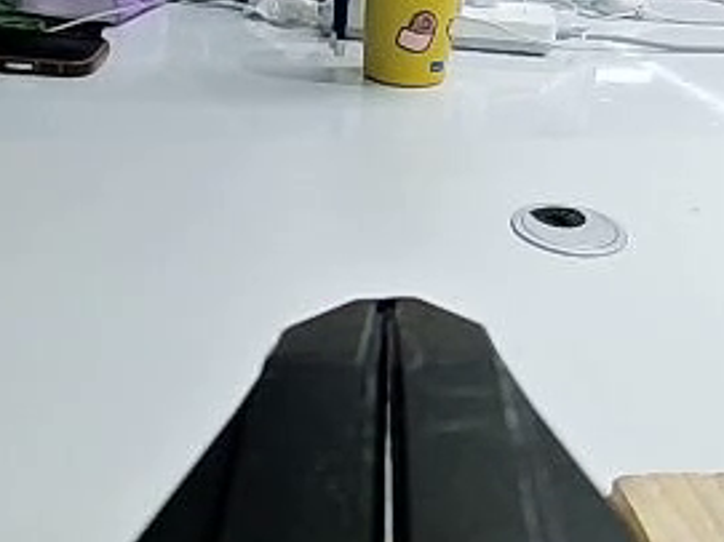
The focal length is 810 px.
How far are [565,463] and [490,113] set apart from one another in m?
0.532

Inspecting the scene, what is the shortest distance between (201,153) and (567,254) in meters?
0.225

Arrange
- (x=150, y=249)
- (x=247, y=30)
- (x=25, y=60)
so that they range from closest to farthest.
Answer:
(x=150, y=249), (x=25, y=60), (x=247, y=30)

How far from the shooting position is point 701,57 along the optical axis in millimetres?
766

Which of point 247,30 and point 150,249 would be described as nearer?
point 150,249

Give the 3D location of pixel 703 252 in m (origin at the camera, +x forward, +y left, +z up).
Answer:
(0.402, -0.172, 0.009)

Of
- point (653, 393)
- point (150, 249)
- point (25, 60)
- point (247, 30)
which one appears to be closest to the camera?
point (653, 393)

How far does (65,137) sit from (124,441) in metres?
0.285

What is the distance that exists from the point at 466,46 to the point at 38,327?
1.776 ft

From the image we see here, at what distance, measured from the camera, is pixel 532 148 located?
1.706 feet

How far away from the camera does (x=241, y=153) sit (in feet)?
1.597

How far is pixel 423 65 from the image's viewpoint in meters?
0.629

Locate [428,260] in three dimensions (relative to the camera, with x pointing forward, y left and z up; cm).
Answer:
(37.8, -3.2, 0.5)

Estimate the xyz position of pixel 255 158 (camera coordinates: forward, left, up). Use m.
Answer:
(0.479, 0.063, 0.066)

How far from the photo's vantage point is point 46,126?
0.505m

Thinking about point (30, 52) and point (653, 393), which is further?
point (30, 52)

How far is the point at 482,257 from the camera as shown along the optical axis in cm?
38.3

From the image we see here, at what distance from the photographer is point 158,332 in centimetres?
31.6

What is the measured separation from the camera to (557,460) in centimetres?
6.9

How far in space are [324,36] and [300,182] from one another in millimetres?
358

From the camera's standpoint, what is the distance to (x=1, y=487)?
24.3 centimetres

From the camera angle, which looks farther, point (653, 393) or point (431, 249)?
point (431, 249)

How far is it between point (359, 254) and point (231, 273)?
61 millimetres
